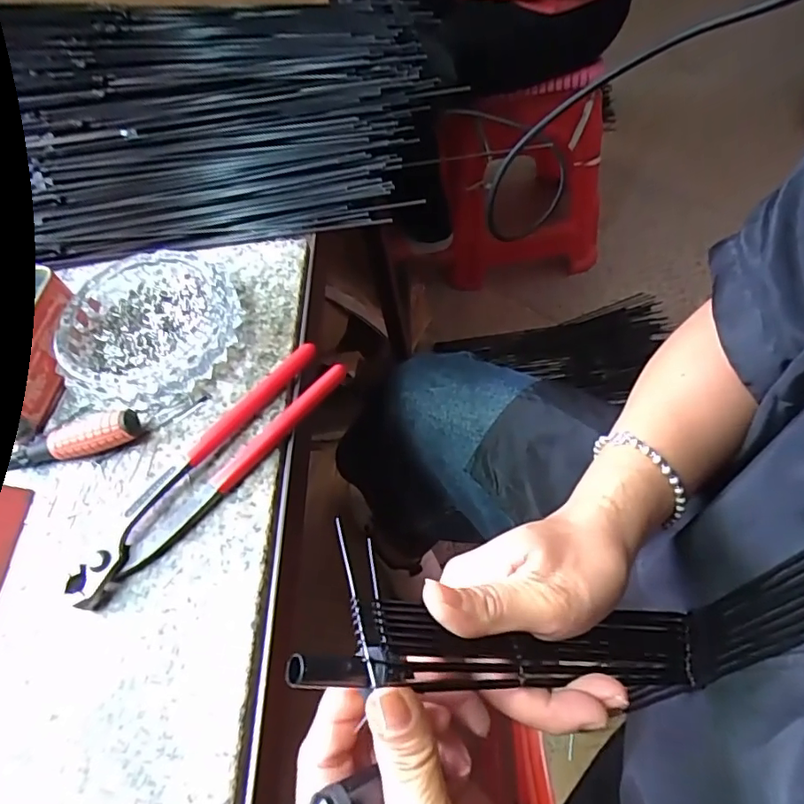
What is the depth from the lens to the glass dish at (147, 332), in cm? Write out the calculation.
Edges: (54, 333), (236, 333)
True size across the line of sight ≈ 12.8 cm
Size in the image = 236 - 54 = 182 px
Focal length ≈ 540 px
Distance from the camera = focal length · true size / size in the image = 540 · 12.8 / 182 = 38.0 cm
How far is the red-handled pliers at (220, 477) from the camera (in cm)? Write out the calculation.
Edges: (86, 610), (333, 365)
True size across the line of sight ≈ 21.1 cm
Size in the image = √((333 - 86)² + (610 - 365)²) = 348 px
Distance from the camera = focal length · true size / size in the image = 540 · 21.1 / 348 = 32.7 cm
